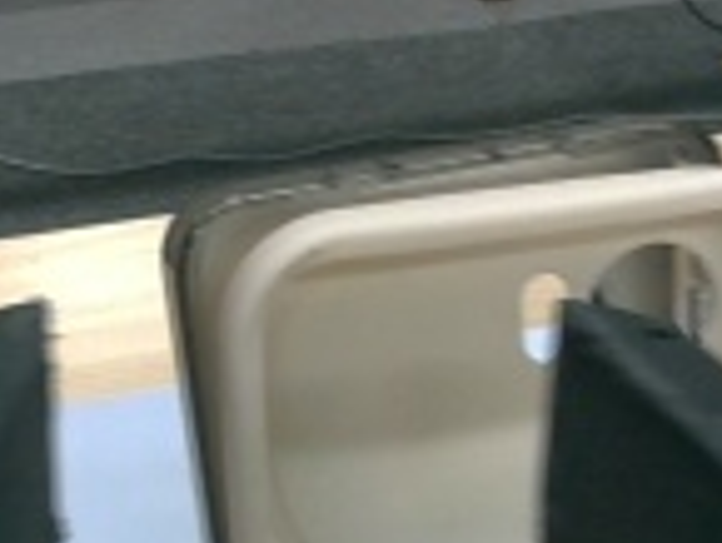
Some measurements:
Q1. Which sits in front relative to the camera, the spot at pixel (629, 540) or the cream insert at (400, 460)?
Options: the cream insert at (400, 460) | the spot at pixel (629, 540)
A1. the spot at pixel (629, 540)

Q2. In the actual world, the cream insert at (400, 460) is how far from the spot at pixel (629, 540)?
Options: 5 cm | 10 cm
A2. 5 cm

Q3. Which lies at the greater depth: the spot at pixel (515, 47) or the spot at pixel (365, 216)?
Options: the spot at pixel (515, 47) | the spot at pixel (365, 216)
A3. the spot at pixel (515, 47)

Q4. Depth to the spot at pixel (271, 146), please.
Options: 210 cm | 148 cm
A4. 148 cm

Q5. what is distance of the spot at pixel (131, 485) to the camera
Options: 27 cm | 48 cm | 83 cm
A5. 27 cm

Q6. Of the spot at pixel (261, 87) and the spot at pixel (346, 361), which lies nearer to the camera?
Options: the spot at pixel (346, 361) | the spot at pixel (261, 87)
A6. the spot at pixel (346, 361)

